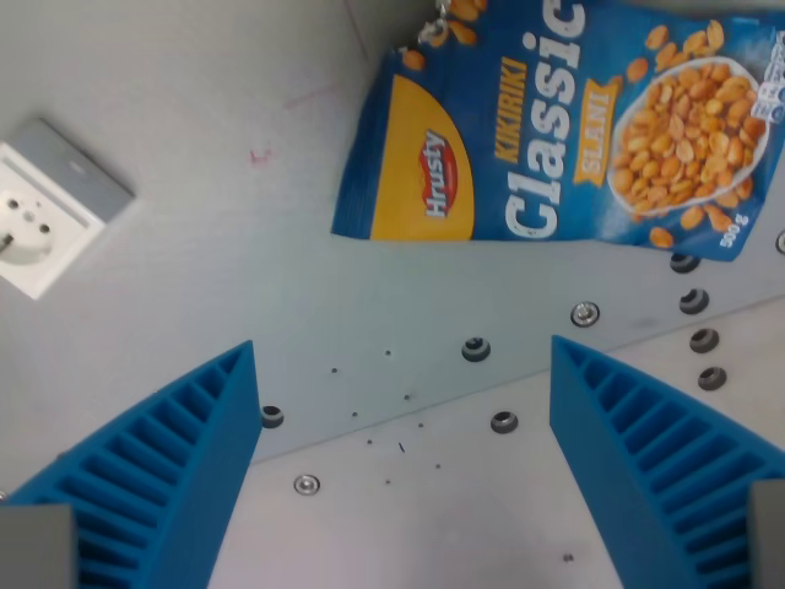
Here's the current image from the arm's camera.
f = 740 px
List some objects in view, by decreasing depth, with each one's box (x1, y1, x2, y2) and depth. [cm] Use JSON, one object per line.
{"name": "blue peanut bag", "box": [332, 0, 785, 261], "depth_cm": 37.4}
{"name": "white power socket", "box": [0, 120, 131, 299], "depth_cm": 37.3}

